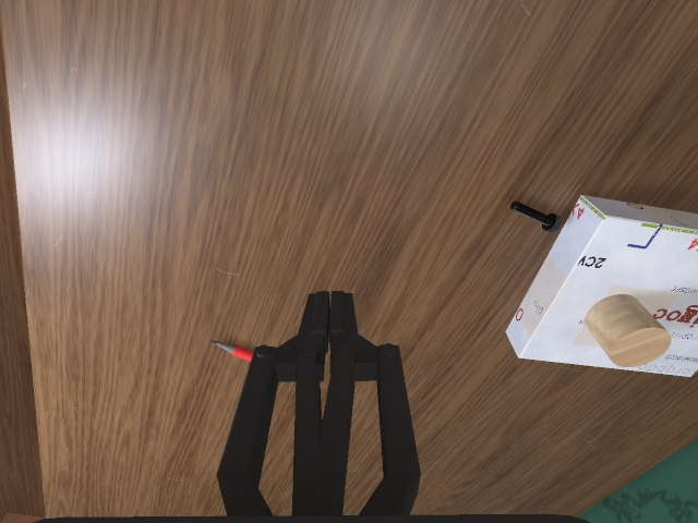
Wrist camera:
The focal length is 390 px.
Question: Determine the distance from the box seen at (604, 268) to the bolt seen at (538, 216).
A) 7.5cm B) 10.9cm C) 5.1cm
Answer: C

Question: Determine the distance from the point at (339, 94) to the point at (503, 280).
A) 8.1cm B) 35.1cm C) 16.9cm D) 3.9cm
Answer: C

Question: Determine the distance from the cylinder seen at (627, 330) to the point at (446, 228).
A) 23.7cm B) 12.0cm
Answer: B

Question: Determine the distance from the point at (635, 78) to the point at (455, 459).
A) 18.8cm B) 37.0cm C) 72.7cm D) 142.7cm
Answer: B

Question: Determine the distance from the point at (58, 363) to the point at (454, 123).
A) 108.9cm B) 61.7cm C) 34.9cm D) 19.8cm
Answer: C

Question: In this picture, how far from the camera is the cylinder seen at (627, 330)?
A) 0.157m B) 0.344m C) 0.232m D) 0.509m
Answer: C

